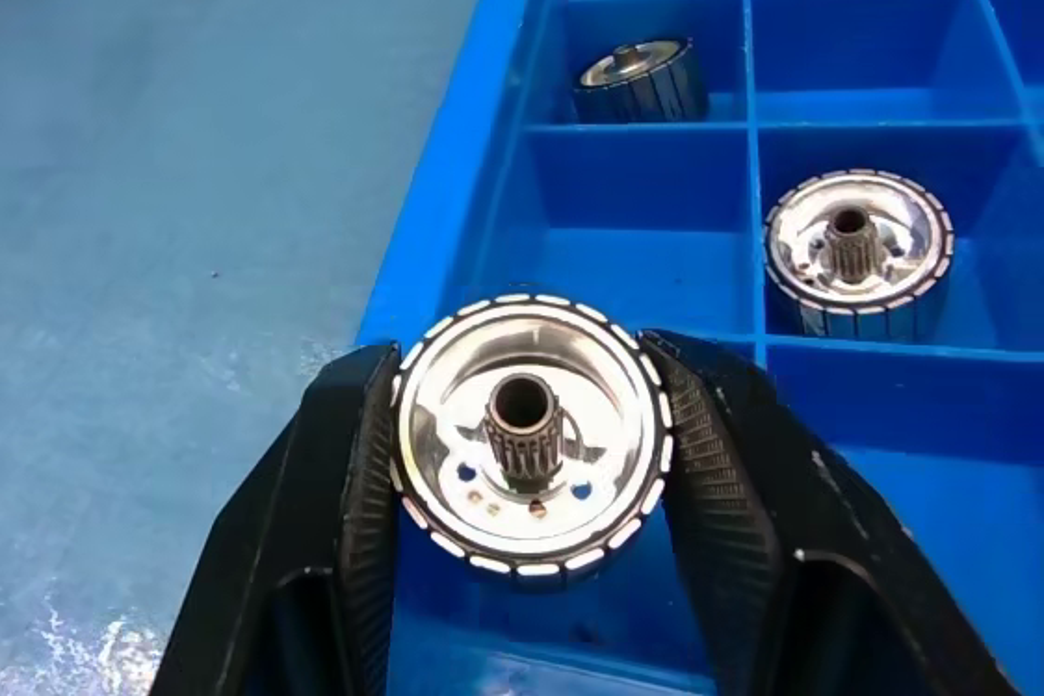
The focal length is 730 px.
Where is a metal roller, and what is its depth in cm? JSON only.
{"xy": [649, 80], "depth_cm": 18.9}
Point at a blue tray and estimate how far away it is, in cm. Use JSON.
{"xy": [587, 232], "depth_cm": 19.6}
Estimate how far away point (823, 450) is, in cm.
7.2
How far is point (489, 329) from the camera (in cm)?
10.1
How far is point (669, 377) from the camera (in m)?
0.09
